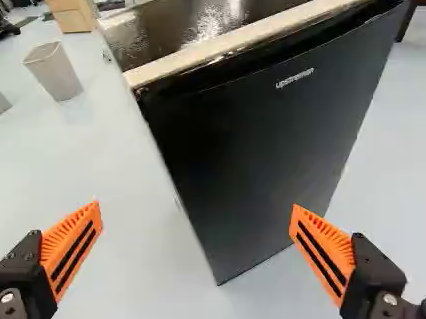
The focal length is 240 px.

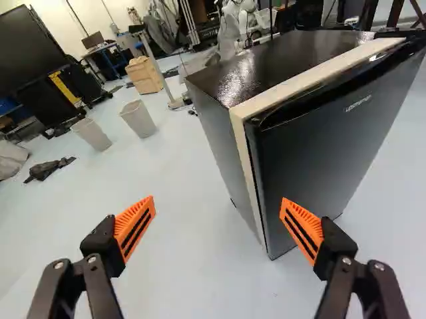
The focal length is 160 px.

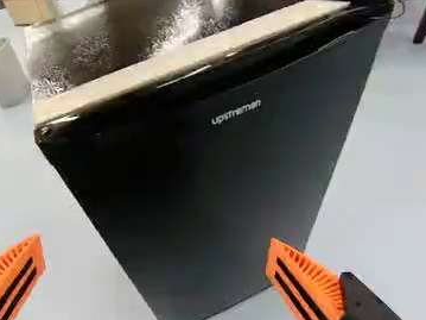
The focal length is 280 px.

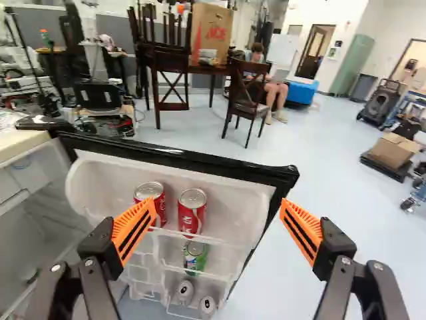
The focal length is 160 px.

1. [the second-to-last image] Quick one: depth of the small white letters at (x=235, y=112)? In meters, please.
Roughly 0.38m
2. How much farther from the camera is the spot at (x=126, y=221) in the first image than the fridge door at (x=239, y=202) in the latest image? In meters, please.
0.71m
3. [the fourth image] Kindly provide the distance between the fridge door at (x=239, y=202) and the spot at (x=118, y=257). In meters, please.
Roughly 0.24m
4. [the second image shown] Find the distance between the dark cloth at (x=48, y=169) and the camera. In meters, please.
Roughly 2.01m
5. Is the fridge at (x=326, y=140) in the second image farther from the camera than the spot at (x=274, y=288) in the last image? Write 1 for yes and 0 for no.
0
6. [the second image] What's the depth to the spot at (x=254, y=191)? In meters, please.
Roughly 0.42m
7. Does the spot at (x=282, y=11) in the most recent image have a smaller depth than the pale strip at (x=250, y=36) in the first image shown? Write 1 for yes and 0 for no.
0
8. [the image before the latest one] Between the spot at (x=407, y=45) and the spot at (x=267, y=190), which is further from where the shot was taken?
The spot at (x=407, y=45)
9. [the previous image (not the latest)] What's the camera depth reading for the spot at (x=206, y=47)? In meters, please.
Roughly 0.38m
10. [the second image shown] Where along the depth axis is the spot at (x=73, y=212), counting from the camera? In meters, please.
Roughly 1.37m
